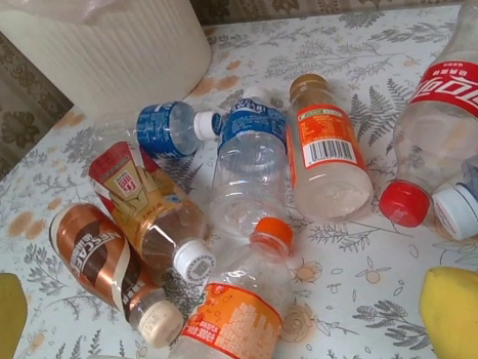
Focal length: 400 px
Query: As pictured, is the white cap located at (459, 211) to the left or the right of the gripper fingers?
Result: right
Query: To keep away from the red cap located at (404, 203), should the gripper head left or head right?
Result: left
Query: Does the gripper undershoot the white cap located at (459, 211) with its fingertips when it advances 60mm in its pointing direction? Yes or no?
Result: yes
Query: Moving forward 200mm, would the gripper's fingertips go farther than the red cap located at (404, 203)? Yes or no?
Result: yes
